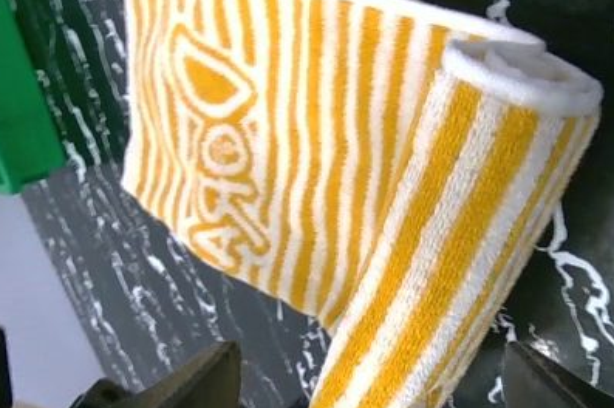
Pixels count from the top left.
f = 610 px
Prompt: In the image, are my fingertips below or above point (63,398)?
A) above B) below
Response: A)

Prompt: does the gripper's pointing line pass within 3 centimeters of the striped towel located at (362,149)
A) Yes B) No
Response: B)

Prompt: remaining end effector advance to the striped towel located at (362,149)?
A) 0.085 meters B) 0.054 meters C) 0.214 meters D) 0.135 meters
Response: D)

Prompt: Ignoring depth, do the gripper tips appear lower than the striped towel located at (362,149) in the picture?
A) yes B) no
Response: A)

